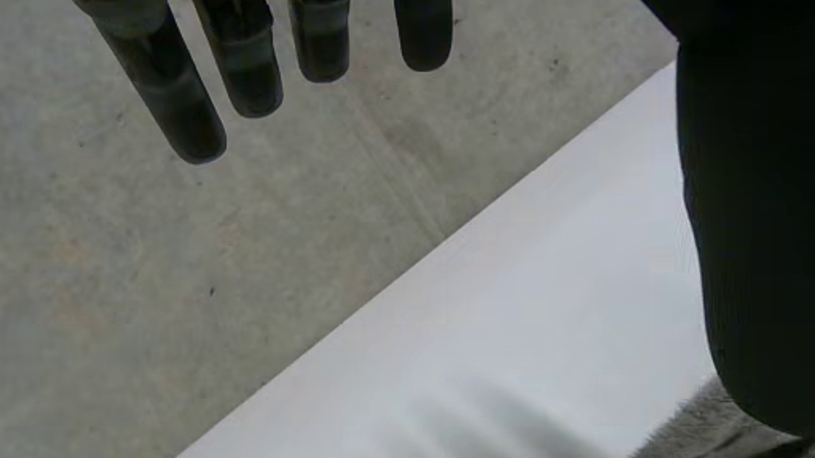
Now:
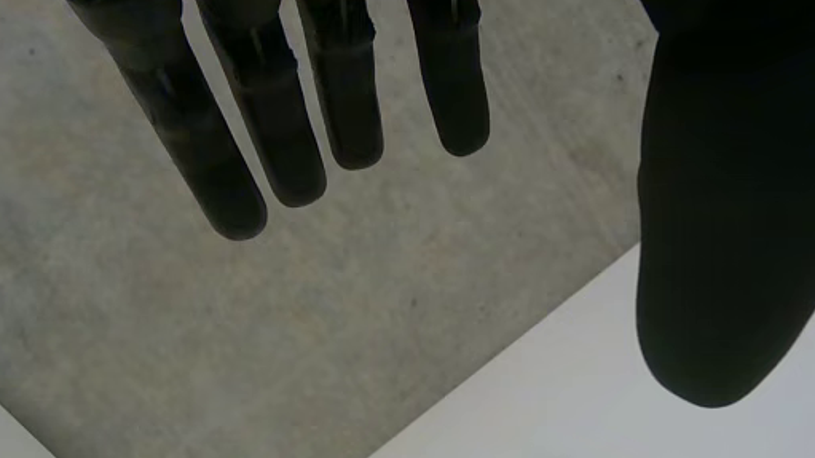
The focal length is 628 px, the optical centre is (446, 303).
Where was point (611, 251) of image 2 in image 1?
[432, 237]
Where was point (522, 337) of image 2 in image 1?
[336, 328]
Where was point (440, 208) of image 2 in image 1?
[240, 186]
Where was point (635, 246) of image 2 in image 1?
[462, 230]
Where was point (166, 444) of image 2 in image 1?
out of view
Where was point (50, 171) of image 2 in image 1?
out of view
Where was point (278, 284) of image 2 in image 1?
[41, 271]
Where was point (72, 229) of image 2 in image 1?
out of view
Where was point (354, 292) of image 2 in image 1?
[139, 280]
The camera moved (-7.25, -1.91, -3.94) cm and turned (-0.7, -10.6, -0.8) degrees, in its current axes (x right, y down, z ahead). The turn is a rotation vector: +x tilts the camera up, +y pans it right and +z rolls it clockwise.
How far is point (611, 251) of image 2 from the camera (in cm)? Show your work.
Match in image 1: (432, 237)
Lens distortion: small
Without the rotation = (432, 237) rotated by (0.7, 10.6, 0.8) degrees = (550, 229)
Parallax in x = 550 - 611 = -61 px
Pixels from centre = 550 - 446 = 104 px
Depth = (focal length * move right - pixels from centre * move ahead) / parallax = (628 * (-7.25) - 104 * (-3.94)) / (-61) = (-4553 - (-409.76)) / (-61) = -4143.24 / (-61) = 67.9 cm
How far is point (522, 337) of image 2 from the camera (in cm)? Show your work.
Match in image 1: (336, 328)
Lens distortion: small
Without the rotation = (336, 328) rotated by (0.7, 10.6, 0.8) degrees = (453, 319)
Parallax in x = 453 - 522 = -69 px
Pixels from centre = 453 - 446 = 7 px
Depth = (focal length * move right - pixels from centre * move ahead) / parallax = (628 * (-7.25) - 7 * (-3.94)) / (-69) = (-4553 - (-27.58)) / (-69) = -4525.42 / (-69) = 65.6 cm
